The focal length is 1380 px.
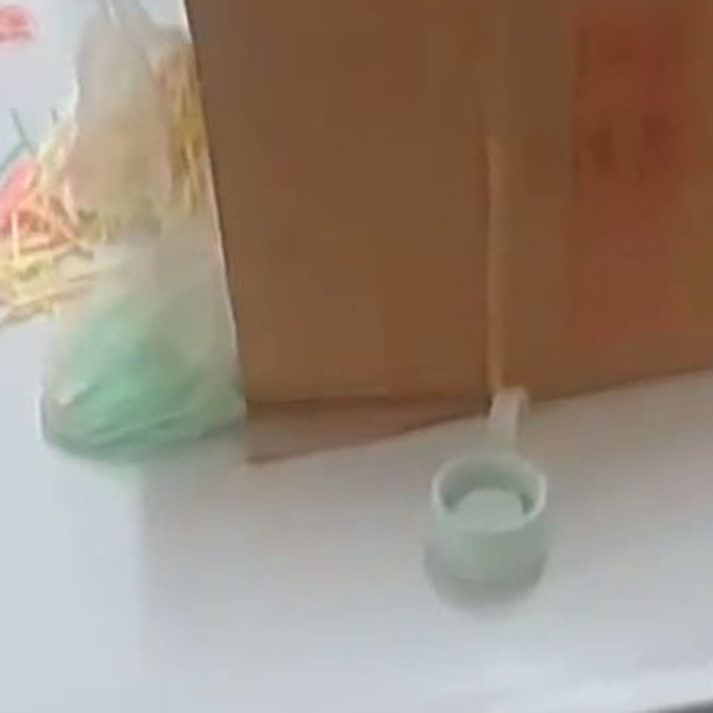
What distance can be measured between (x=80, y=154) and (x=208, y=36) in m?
0.290

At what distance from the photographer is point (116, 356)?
2.215 ft

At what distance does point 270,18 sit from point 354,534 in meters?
0.238

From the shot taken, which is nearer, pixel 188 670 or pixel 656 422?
pixel 188 670

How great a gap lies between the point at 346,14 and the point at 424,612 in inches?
10.31

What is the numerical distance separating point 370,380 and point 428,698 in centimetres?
16.3

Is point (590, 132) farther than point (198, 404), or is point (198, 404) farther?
point (198, 404)

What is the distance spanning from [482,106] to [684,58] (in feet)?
0.291

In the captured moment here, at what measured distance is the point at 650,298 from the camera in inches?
25.33

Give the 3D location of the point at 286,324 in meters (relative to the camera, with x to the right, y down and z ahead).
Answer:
(-0.033, -0.015, 0.662)

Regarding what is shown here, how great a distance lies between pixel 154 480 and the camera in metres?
0.677

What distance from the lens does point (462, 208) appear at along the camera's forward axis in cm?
61.6

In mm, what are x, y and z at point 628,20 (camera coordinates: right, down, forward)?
(112, -139, 564)

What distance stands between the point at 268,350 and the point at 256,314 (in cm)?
2.1

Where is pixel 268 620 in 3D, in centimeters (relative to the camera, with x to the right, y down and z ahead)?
(-3.9, 11.8, 62.2)

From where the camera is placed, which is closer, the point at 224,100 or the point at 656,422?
the point at 224,100

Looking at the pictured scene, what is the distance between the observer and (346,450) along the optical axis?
2.226 ft

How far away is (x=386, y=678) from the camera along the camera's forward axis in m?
0.601

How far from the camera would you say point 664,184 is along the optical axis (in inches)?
24.03

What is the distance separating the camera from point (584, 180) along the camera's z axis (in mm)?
604

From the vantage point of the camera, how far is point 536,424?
703mm
